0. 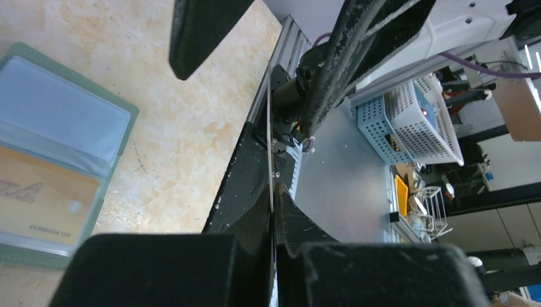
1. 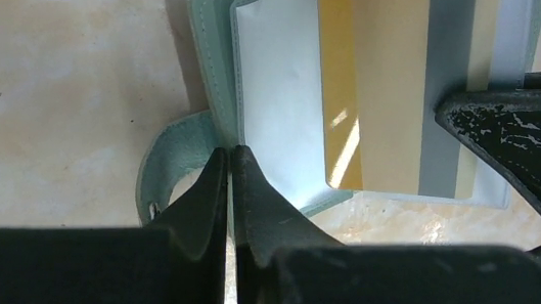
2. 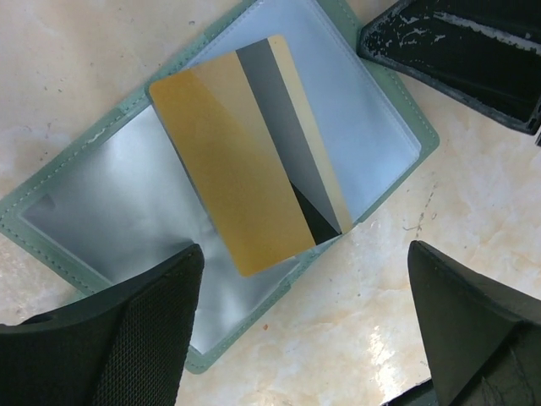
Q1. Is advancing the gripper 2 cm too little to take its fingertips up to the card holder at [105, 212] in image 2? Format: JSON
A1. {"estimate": false}

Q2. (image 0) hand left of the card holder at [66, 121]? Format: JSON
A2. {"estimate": false}

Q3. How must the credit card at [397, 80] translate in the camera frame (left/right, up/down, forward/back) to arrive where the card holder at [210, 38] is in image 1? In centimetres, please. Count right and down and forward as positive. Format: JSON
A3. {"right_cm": -6.4, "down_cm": -1.3, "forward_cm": -1.3}

